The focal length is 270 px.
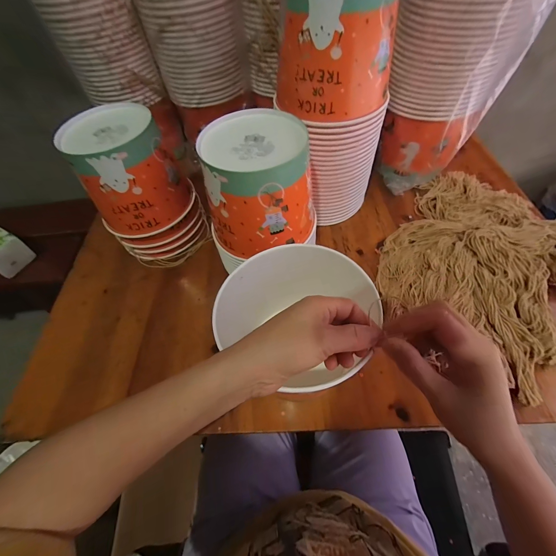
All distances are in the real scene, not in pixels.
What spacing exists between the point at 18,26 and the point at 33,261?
1.914ft

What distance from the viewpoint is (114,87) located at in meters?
0.498

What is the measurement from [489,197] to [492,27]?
248 millimetres

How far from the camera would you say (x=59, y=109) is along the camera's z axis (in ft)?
2.659

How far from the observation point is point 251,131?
346 mm

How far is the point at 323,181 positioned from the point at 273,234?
0.152 metres

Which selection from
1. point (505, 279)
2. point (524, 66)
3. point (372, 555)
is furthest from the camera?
point (524, 66)

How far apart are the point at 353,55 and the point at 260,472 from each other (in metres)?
0.603

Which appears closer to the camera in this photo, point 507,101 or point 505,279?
point 505,279

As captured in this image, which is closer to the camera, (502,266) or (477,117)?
(502,266)

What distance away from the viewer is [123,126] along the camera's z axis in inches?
15.32

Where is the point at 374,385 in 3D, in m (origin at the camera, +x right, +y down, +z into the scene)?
(0.125, 0.139, 0.356)

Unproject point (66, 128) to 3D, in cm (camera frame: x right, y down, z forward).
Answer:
(-29.2, -20.7, 37.9)

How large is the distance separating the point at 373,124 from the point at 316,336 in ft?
1.119

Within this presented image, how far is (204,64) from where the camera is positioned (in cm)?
47.7

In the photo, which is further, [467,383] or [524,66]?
[524,66]

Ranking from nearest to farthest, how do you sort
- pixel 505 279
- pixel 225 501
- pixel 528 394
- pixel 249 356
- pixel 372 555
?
pixel 249 356 < pixel 372 555 < pixel 528 394 < pixel 505 279 < pixel 225 501

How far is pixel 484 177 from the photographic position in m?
0.565

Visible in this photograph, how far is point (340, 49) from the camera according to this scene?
0.307m

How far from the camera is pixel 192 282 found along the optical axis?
0.465m

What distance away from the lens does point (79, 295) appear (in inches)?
18.28

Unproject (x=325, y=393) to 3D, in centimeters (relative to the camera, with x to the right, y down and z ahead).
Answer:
(6.1, 14.9, 35.5)

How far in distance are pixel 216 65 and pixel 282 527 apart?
0.679 metres
